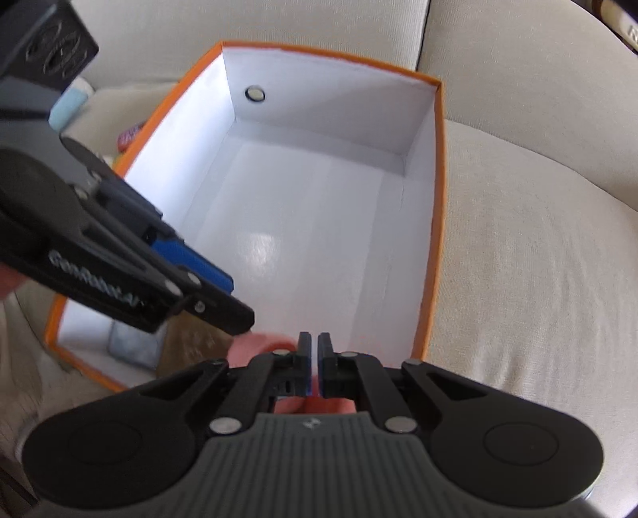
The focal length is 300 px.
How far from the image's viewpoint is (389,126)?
0.299 metres

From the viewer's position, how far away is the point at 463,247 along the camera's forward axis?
0.306 meters

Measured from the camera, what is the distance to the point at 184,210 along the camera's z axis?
30.0 centimetres

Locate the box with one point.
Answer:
(436, 222)

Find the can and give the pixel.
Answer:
(262, 344)

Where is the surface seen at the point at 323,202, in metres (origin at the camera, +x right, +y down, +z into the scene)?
(0.000, -0.078, 0.319)

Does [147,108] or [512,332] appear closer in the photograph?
[512,332]

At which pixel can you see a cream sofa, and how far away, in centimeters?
(538, 259), 30.5 centimeters

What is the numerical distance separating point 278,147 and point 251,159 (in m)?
0.037

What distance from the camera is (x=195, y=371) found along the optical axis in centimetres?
8.1

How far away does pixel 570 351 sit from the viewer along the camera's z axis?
0.257 metres

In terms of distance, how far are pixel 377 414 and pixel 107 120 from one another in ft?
2.031

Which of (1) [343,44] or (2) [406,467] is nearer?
(2) [406,467]

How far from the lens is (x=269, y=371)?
85 mm

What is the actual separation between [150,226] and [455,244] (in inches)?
11.55

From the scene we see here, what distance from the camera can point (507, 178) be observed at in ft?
1.184

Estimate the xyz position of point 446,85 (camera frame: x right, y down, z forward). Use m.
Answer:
(0.198, -0.303, 0.379)

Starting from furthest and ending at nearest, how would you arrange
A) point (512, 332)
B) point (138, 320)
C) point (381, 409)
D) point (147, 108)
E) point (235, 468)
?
1. point (147, 108)
2. point (512, 332)
3. point (138, 320)
4. point (381, 409)
5. point (235, 468)

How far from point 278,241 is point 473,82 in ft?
1.344

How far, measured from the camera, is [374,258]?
0.963 feet
